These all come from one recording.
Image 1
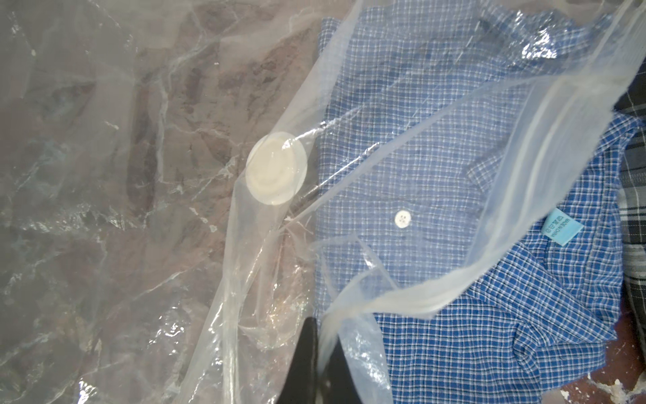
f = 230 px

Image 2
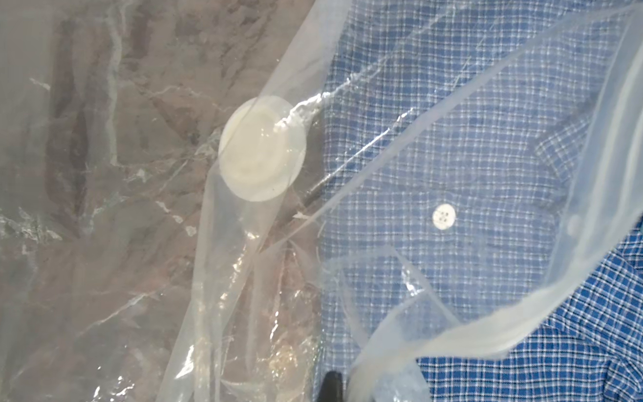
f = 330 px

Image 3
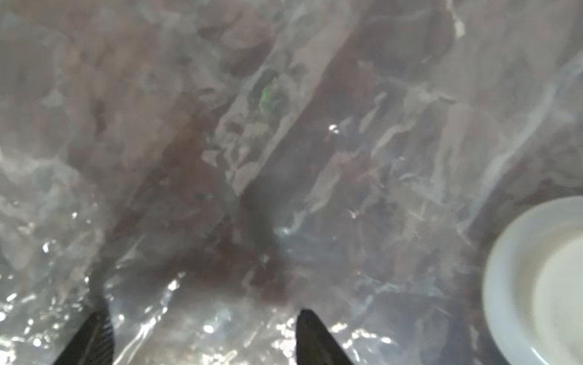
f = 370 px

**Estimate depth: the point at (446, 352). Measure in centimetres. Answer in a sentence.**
It's about 13.5 cm away.

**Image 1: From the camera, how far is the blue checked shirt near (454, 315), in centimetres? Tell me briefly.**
Roughly 18.1 cm from the viewpoint.

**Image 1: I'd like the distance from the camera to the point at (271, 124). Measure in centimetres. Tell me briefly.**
Maybe 19.0 cm.

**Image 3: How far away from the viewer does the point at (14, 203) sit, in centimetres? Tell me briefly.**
About 7.7 cm from the camera.

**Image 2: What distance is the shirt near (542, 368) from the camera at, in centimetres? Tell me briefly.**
About 17.0 cm.

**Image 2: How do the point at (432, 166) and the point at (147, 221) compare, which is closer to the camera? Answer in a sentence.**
The point at (432, 166) is closer.

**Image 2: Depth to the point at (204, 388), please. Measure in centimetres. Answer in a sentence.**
The depth is 18.6 cm.

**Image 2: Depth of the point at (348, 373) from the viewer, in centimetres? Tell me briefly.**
Around 9.4 cm.

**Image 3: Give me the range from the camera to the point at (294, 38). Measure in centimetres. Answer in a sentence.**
I'd estimate 9.1 cm.

